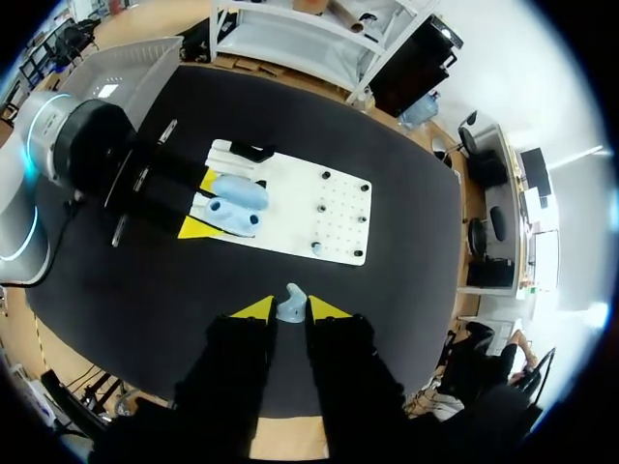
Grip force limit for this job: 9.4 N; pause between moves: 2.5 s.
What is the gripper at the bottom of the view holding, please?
A small, pale, curved object
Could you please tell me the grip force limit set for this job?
The grip force limit is 9.4 N.
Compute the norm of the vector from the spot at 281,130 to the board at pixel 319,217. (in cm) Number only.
17.3
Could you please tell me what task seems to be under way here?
Two grippers seem to be handling a small pale piece and a light blue case-like object over a dark table.
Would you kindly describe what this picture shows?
A wide-angle view looks down on a dark table with a white pegged board, a robot arm at the left and black grippers with yellow tips, with shelves and desks in the room beyond.
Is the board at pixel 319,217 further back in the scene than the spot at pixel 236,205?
yep
